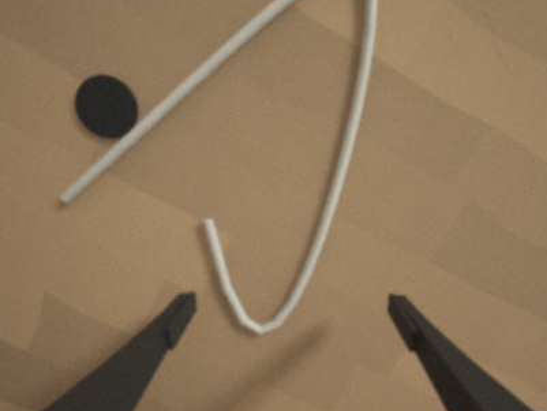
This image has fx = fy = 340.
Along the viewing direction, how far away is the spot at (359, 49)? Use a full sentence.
The distance between the camera and the spot at (359, 49) comes out to 0.140 m.
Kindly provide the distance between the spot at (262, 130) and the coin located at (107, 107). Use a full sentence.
As the crow flies, the spot at (262, 130) to the coin located at (107, 107) is 0.063 m.
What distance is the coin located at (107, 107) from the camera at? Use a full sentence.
The estimated depth of the coin located at (107, 107) from the camera is 0.144 m.
